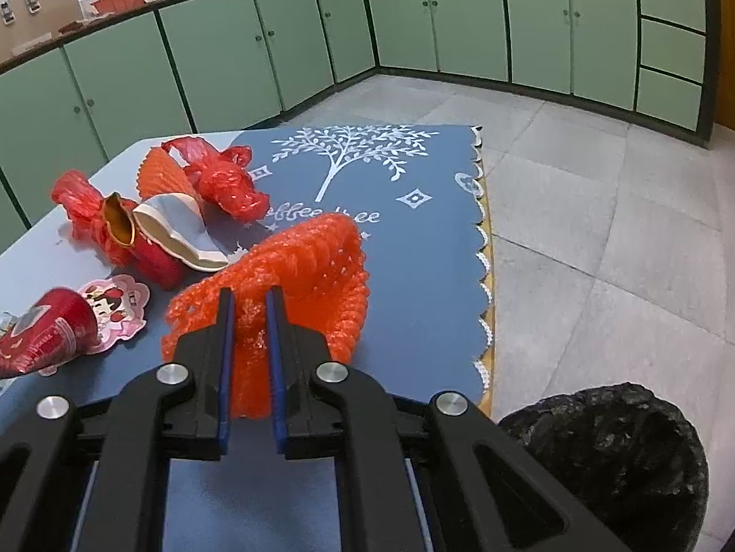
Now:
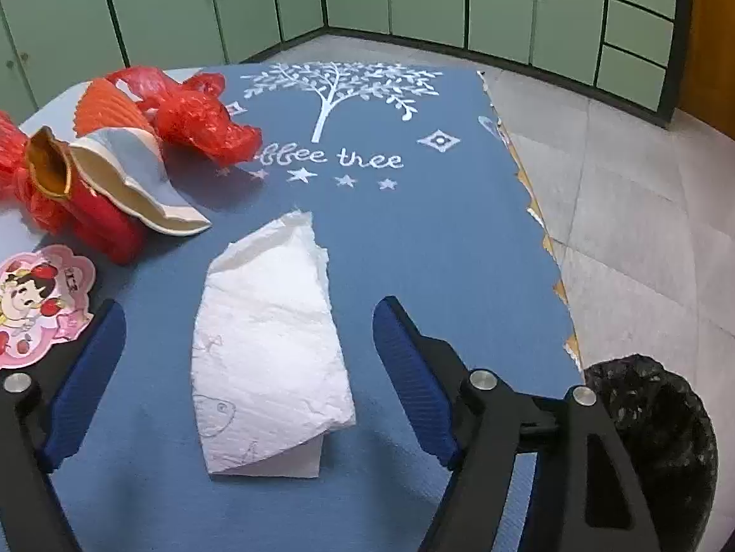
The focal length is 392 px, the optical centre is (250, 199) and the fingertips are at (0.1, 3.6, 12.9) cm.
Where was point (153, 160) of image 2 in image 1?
[193, 217]
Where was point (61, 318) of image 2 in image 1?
[124, 323]
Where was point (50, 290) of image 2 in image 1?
[117, 305]
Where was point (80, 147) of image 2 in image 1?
[140, 212]
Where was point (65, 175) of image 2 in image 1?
[130, 230]
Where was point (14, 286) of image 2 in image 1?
[91, 302]
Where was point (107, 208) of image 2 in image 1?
[158, 252]
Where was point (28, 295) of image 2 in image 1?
[102, 309]
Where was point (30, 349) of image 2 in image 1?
[101, 342]
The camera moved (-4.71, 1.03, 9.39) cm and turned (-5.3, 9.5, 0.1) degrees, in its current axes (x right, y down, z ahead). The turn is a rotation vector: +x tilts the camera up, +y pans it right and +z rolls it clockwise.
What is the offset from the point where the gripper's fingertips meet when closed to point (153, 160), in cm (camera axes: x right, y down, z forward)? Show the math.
In image 1: (193, 217)
Lens distortion: too large to triangulate
Estimated depth ~ 25.3 cm
Right of the camera ~ -6.5 cm
Down from the camera ~ -2.6 cm
From the fingertips = (right, down, depth) - fingertips = (-6.5, -2.6, 25.3) - (0.1, 3.6, 12.9) = (-6.6, -6.2, 12.4) cm
Between the fingers? no
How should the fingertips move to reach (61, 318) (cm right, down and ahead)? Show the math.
In image 1: (124, 323)
Lens distortion: large, but it has little effect on this depth
Corrected for the turn = (124, 323) rotated by (5.3, -9.5, -0.1) degrees = (52, 292)
Shift in y = 292 - 318 = -26 px
Pixels from centre = 292 - 199 = 93 px
Depth = (focal length * move down - pixels from centre * move ahead) / shift = (392 * 1.03 - 93 * 9.39) / (-26) = (403.76 - 873.27) / (-26) = -469.51 / (-26) = 18.1 cm
Right of the camera ~ -10.0 cm
Down from the camera ~ 6.2 cm
From the fingertips = (right, down, depth) - fingertips = (-10.0, 6.2, 18.1) - (0.1, 3.6, 12.9) = (-10.1, 2.6, 5.2) cm
Between the fingers? no
